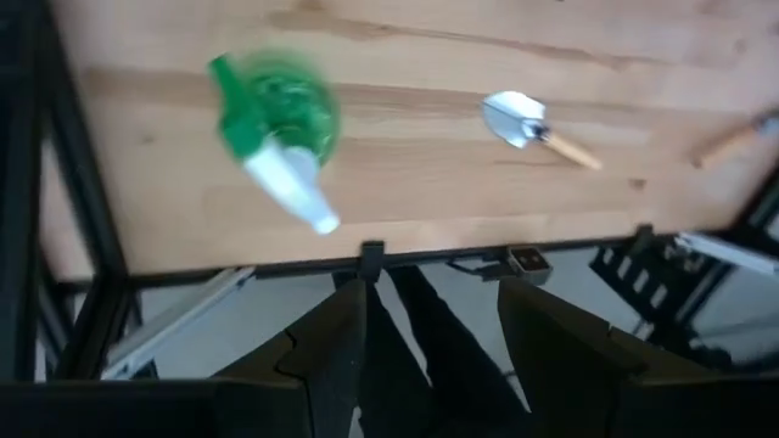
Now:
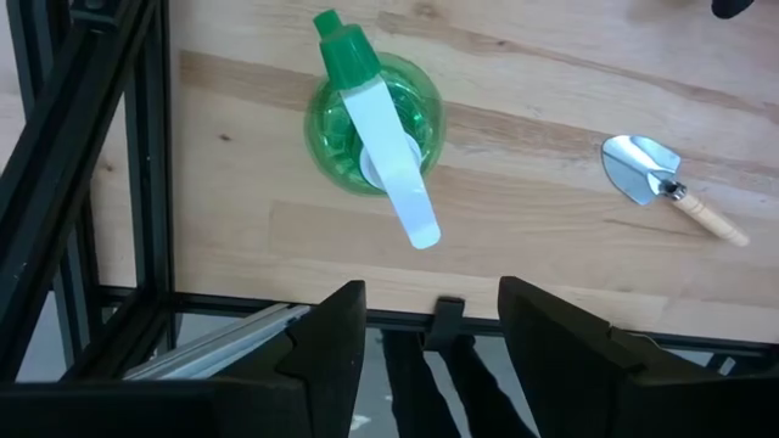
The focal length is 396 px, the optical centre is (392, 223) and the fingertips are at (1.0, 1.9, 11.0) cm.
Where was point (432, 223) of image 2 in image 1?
[328, 216]
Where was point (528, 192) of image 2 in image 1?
[426, 149]
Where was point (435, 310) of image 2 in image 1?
[360, 253]
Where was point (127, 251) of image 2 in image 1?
[75, 250]
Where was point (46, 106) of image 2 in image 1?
out of view
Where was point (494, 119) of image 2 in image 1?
[388, 93]
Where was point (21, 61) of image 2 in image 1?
out of view
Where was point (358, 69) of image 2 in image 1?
[249, 142]
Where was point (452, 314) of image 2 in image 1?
[375, 254]
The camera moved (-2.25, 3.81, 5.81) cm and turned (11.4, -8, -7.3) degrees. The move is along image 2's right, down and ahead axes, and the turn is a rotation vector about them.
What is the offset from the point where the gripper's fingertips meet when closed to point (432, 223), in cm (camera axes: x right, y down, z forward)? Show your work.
Match in image 1: (328, 216)
Lens distortion: small
Corrected for the turn = (328, 216) rotated by (-11.4, 8, 7.3) degrees = (380, 290)
Disparity in y = 290 - 223 = 67 px
Pixels from centre = 290 - 223 = 67 px
Depth = (focal length * move down - pixels from centre * move ahead) / disparity = (396 * 3.81 - 67 * 5.81) / 67 = (1508.76 - 389.27) / 67 = 1119.49 / 67 = 16.7 cm
Right of the camera = (x - centre x) * depth / focal length = (432 - 392) * 16.7 / 396 = 1.7 cm
Down from the camera = (y - centre y) * depth / focal length = (223 - 223) * 16.7 / 396 = 0.0 cm
From the fingertips = (right, down, depth) - fingertips = (1.7, 0.0, 16.7) - (1.0, 1.9, 11.0) = (0.7, -1.9, 5.7) cm
Would the fingertips close on that exact spot? no
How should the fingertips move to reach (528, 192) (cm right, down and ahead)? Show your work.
Match in image 1: (426, 149)
Lens distortion: small
Corrected for the turn = (426, 149) rotated by (-11.4, 8, 7.3) degrees = (486, 236)
Disparity in y = 236 - 192 = 44 px
Pixels from centre = 236 - 223 = 13 px
Depth = (focal length * move down - pixels from centre * move ahead) / disparity = (396 * 3.81 - 13 * 5.81) / 44 = (1508.76 - 75.53) / 44 = 1433.23 / 44 = 32.6 cm
Right of the camera = (x - centre x) * depth / focal length = (528 - 392) * 32.6 / 396 = 11.2 cm
Down from the camera = (y - centre y) * depth / focal length = (192 - 223) * 32.6 / 396 = -2.6 cm
From the fingertips = (right, down, depth) - fingertips = (11.2, -2.6, 32.6) - (1.0, 1.9, 11.0) = (10.2, -4.5, 21.6) cm
Would the fingertips close on that exact spot? no
